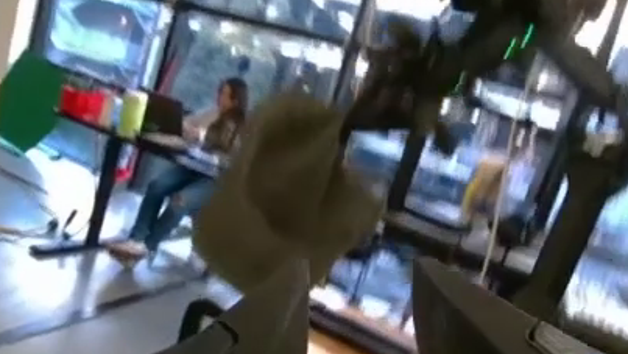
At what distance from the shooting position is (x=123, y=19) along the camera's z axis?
13.887 feet

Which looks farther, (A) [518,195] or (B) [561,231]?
(A) [518,195]

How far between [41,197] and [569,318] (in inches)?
140.61

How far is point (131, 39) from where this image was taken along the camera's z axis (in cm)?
422.2

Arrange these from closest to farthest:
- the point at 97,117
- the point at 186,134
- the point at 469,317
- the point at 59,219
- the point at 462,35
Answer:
the point at 469,317 → the point at 462,35 → the point at 97,117 → the point at 186,134 → the point at 59,219

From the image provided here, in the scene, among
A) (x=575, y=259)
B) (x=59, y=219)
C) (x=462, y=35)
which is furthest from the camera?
(x=59, y=219)

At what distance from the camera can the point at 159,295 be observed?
8.992 feet

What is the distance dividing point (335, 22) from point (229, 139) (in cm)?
147.3

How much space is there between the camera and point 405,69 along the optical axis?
489 mm

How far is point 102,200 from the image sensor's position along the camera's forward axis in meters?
3.06

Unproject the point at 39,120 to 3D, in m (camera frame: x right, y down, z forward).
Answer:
(-1.866, -0.380, 3.443)

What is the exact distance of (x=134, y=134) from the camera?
247.2cm

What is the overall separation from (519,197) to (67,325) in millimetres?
1913

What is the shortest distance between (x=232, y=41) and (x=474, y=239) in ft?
10.40

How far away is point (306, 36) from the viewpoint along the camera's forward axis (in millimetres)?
3800

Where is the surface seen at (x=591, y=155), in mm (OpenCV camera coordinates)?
(370, -29, 667)

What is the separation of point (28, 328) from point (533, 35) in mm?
2236

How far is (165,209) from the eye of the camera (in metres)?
3.11

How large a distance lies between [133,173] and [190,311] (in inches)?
149.27

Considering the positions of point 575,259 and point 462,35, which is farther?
point 575,259

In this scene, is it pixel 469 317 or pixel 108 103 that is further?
pixel 108 103

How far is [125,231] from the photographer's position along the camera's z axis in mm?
3349

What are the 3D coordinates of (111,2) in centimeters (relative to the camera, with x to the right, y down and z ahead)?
(-169.2, -145.6, 425.9)
